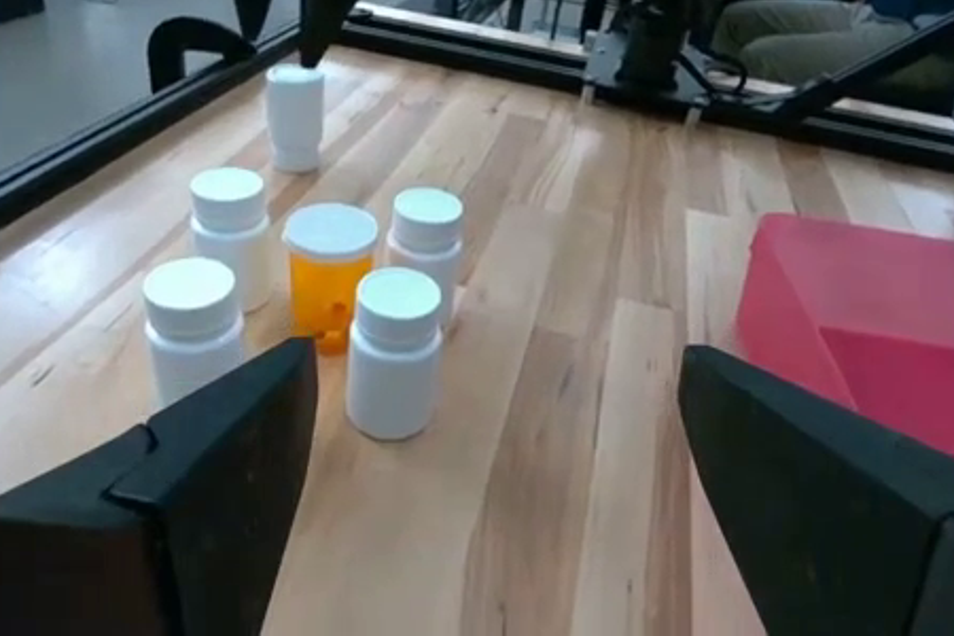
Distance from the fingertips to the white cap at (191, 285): 20.2 centimetres.
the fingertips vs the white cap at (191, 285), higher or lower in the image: Lower.
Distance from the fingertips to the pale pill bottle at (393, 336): 17.3 centimetres.
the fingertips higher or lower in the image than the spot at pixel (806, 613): Higher.
